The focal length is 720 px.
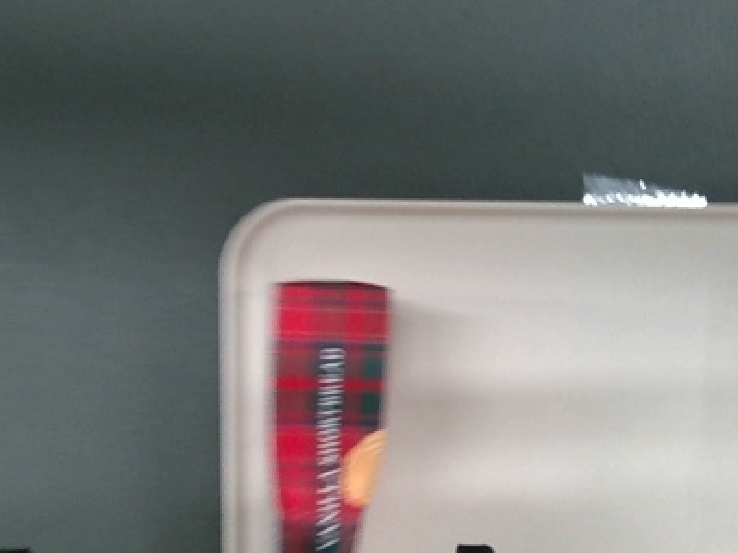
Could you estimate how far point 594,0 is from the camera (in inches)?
14.71

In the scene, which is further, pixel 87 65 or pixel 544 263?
pixel 544 263

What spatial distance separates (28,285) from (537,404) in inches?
9.83

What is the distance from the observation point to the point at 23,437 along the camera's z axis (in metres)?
0.313

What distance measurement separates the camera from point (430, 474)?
0.348 m

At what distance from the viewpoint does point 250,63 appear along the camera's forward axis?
0.340 m

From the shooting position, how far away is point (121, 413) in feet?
1.056

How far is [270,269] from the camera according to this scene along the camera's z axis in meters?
0.336

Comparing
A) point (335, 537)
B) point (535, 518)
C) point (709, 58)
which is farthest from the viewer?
point (709, 58)

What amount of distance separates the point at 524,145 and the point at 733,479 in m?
0.201

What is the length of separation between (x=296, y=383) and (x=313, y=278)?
10.6 centimetres

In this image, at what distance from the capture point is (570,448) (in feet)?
1.188

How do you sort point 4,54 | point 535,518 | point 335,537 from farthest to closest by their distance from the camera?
point 535,518 → point 4,54 → point 335,537

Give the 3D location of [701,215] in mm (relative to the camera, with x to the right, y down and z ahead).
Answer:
(165, -30, 379)

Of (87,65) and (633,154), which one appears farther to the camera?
(633,154)

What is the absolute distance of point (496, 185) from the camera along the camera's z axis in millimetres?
360

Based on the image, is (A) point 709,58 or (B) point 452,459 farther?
(A) point 709,58

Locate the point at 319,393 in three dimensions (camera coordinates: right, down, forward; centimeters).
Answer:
(-1.7, 3.9, 24.0)

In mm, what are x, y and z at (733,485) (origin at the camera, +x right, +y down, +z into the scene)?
(184, 107, 378)

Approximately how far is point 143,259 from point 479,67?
186mm

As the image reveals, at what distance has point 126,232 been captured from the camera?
0.326 meters

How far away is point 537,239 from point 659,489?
14.1 centimetres

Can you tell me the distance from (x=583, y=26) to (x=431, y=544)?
0.868 feet
